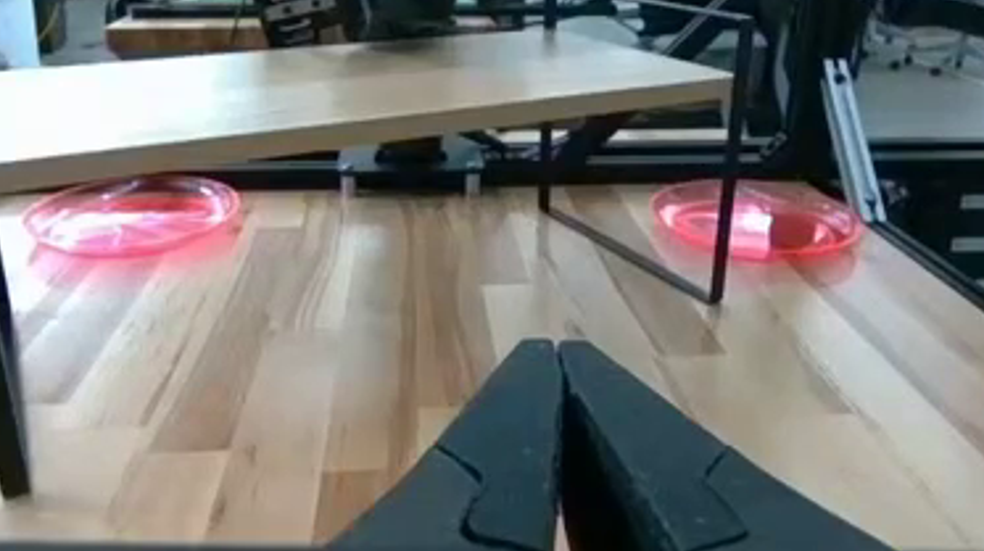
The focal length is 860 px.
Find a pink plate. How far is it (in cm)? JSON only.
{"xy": [138, 214], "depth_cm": 67.8}
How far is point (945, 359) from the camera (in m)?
0.484
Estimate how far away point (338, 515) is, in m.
0.360
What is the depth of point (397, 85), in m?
0.441
